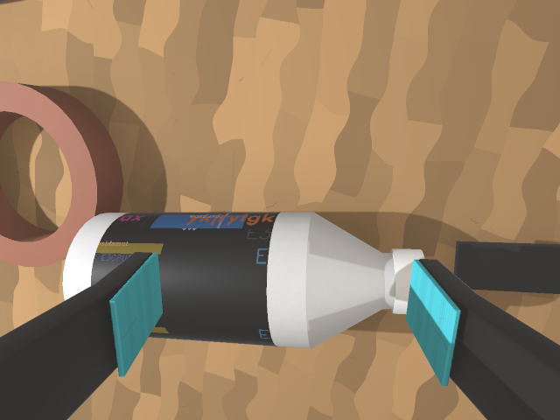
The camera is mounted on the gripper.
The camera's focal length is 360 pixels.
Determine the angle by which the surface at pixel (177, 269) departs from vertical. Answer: 64°
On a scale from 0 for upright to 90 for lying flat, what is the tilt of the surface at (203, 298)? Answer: 84°
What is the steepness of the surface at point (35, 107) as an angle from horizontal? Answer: 0°
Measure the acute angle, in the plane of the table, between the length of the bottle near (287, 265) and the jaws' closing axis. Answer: 4°
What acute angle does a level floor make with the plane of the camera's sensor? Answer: 17°
